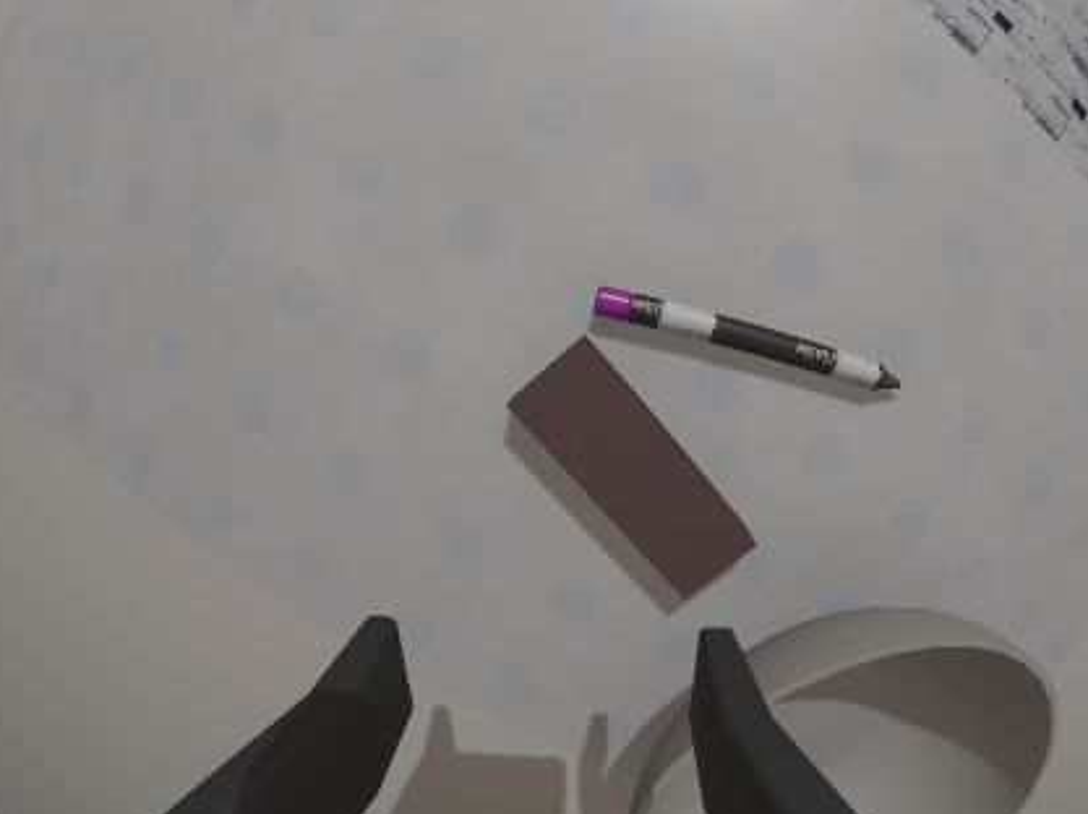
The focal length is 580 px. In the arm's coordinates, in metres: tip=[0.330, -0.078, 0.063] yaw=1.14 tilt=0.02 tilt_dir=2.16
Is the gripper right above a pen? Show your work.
Pen: at (742, 337)
Spot straight below the gripper: (571, 501)
Gap right in the image ≈ 0.049 m
Gap up in the image ≈ 0.053 m
Image right, in the arm's axes = (cos(yaw), sin(yaw)) = (cos(1.14), sin(1.14)) = (0.418, 0.909)
Image up, in the arm's axes = (-sin(yaw), cos(yaw)) = (-0.909, 0.418)
Move = gap right × image right + gap up × image up = 0.049 × (0.418, 0.909) + 0.053 × (-0.909, 0.418) = (-0.028, 0.067) m
Target = tip + move = (0.330, -0.078) + (-0.028, 0.067) = (0.302, -0.011) m
Length of the move = √((-0.028)² + 0.067²) = 0.073 m
Lined up (within 0.02 m)? 0.073 ≥ 0.02, so no
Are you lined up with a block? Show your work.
Block: at (632, 468)
Spot straight below the gripper: (571, 501)
Gap right in the image ≈ 0.018 m
Gap up in the image ≈ 0.015 m
Image right, in the arm's axes = (cos(yaw), sin(yaw)) = (cos(1.14), sin(1.14)) = (0.418, 0.909)
Image up, in the arm's axes = (-sin(yaw), cos(yaw)) = (-0.909, 0.418)
Move = gap right × image right + gap up × image up = 0.018 × (0.418, 0.909) + 0.015 × (-0.909, 0.418) = (-0.006, 0.023) m
Target = tip + move = (0.330, -0.078) + (-0.006, 0.023) = (0.324, -0.055) m
Length of the move = √((-0.006)² + 0.023²) = 0.024 m
Lined up (within 0.02 m)? 0.024 ≥ 0.02, so no
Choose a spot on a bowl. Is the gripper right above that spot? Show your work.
Bowl: at (875, 739)
Spot straight below the gripper: (571, 501)
Gap right in the image ≈ 0.130 m
Gap up in the image ≈ -0.108 m
Image right, in the arm's axes = (cos(yaw), sin(yaw)) = (cos(1.14), sin(1.14)) = (0.418, 0.909)
Image up, in the arm's axes = (-sin(yaw), cos(yaw)) = (-0.909, 0.418)
Move = gap right × image right + gap up × image up = 0.130 × (0.418, 0.909) + (-0.108) × (-0.909, 0.418) = (0.153, 0.073) m
Target = tip + move = (0.330, -0.078) + (0.153, 0.073) = (0.483, -0.005) m
Length of the move = √(0.153² + 0.073²) = 0.170 m
Lined up (within 0.02 m)? 0.170 ≥ 0.02, so no
